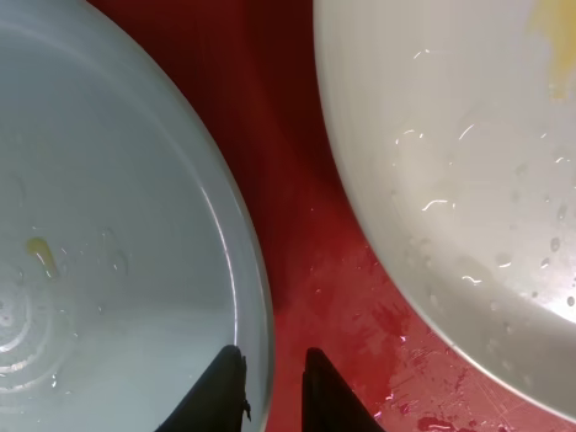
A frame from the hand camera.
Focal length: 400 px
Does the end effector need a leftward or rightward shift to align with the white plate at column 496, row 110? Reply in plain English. To bring the tool in line with the white plate at column 496, row 110, nudge it right.
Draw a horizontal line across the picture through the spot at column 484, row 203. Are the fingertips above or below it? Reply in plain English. The fingertips appear below the spot at column 484, row 203 in the picture.
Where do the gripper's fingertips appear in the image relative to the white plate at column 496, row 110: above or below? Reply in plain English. The gripper's fingertips appear below the white plate at column 496, row 110 in the image.
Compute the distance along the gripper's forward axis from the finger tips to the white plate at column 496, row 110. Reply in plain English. Only counting the approach direction, the white plate at column 496, row 110 is forward of the fingertip plane by 2.4 centimetres.
